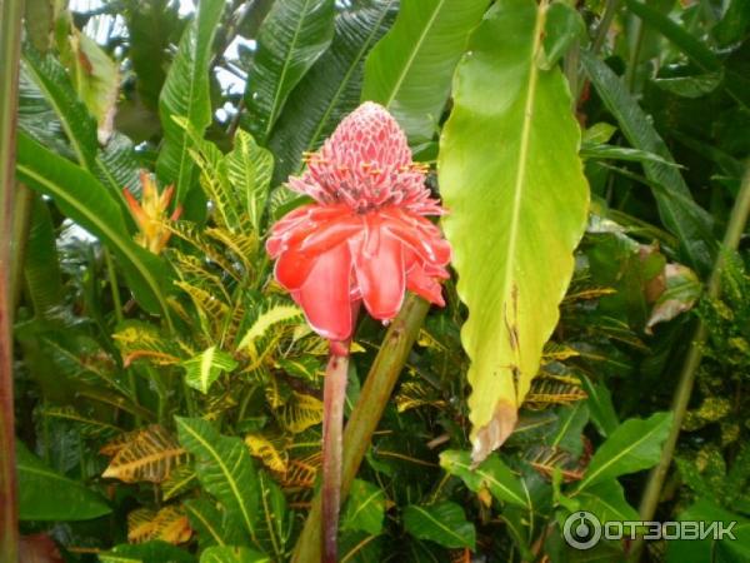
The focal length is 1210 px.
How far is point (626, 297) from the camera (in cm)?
126.9
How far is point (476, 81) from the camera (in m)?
1.06
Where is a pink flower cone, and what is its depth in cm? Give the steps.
Location: (359, 228)
Edges: (341, 338), (379, 105)
Size in the image = √((379 − 341)² + (338 − 105)²) = 236 px
True size ≈ 17.3 cm
Distance from the camera = focal length × true size ÷ size in the image = 1210 × 17.3 ÷ 236 = 88.7 cm
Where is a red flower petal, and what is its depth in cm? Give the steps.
Location: (328, 294)
Edges: (328, 338), (330, 250)
Size in the image = √((330 − 328)² + (338 − 250)²) = 88 px
True size ≈ 6.2 cm
Distance from the camera = focal length × true size ÷ size in the image = 1210 × 6.2 ÷ 88 = 85.2 cm
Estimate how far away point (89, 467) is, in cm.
132.3
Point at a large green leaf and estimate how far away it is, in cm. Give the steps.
Location: (658, 172)
Edges: (585, 54), (710, 264)
Size in the image = √((710 − 585)² + (264 − 54)²) = 244 px
True size ≈ 27.8 cm
Distance from the camera = focal length × true size ÷ size in the image = 1210 × 27.8 ÷ 244 = 137.9 cm
